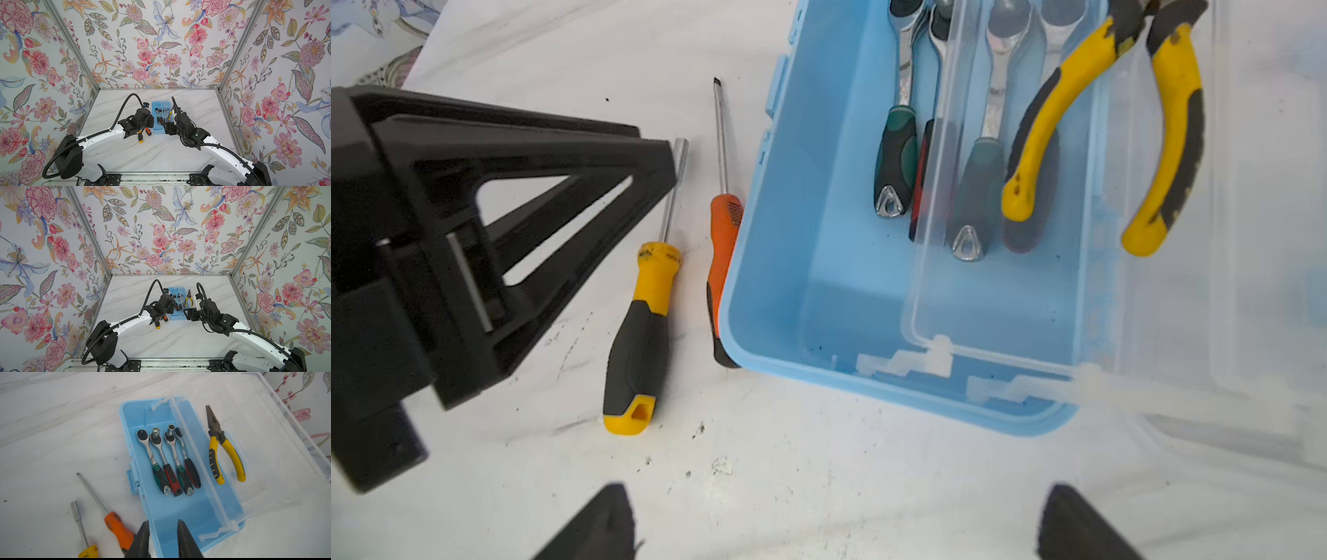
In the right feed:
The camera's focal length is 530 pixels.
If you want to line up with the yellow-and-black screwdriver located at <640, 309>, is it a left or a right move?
left
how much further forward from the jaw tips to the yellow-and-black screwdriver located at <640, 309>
20.6 cm
